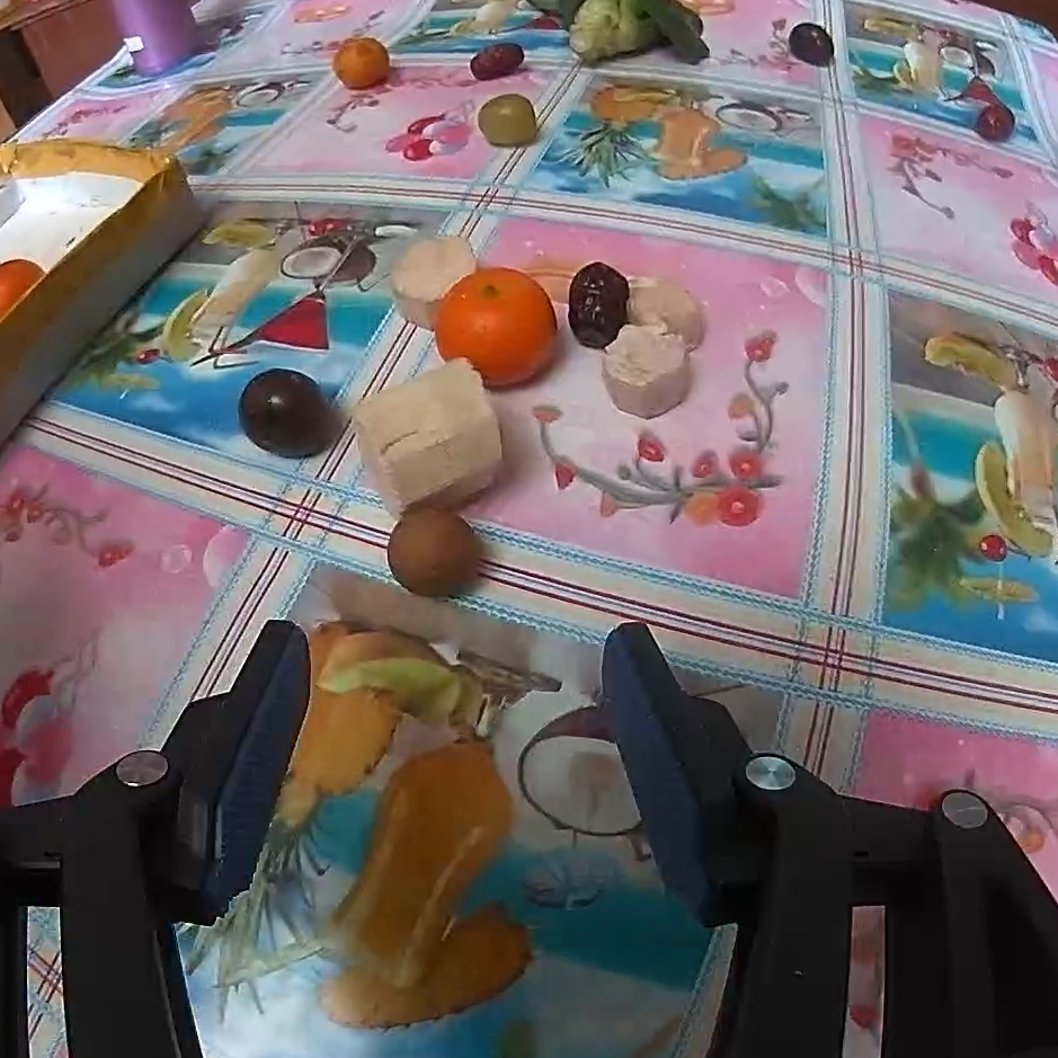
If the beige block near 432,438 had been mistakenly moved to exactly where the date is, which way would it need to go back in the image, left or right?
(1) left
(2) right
1
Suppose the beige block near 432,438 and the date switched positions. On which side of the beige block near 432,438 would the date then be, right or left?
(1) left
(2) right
1
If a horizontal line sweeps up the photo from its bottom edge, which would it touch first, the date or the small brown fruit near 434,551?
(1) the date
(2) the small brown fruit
2
